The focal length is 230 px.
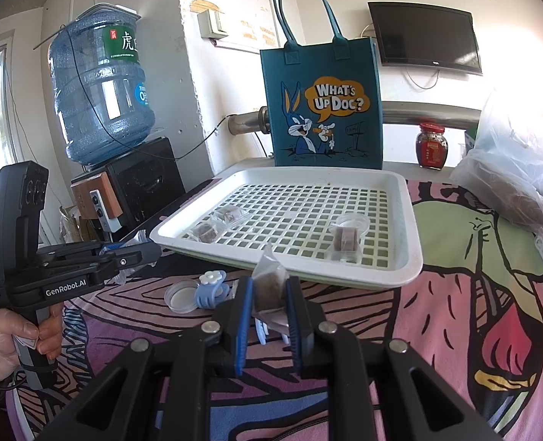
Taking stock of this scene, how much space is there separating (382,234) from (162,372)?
0.831ft

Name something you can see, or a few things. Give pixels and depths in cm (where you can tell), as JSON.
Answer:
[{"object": "flower-topped blue clip", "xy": [211, 288], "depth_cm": 20.2}, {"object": "round clear lid", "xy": [180, 297]}, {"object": "big water jug", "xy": [101, 90]}]

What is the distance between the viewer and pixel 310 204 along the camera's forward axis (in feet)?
1.121

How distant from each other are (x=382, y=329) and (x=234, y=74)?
0.766 meters

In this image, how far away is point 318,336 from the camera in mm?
75

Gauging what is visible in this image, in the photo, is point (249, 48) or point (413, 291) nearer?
point (413, 291)

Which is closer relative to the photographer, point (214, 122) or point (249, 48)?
point (214, 122)

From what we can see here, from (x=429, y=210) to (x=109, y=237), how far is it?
71.0 cm

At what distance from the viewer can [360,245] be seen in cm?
24.2

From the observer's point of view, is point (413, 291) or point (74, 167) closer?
point (413, 291)

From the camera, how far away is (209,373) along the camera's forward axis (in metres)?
0.062

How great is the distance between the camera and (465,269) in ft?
0.588

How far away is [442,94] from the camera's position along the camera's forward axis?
1057mm

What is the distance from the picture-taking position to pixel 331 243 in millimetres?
253

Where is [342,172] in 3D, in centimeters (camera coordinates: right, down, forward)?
(12.1, -8.1, 37.9)

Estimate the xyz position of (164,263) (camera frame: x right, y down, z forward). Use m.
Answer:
(-0.142, 0.057, 0.285)

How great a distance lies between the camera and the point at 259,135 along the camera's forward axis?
0.809 metres

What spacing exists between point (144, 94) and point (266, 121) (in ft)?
1.117
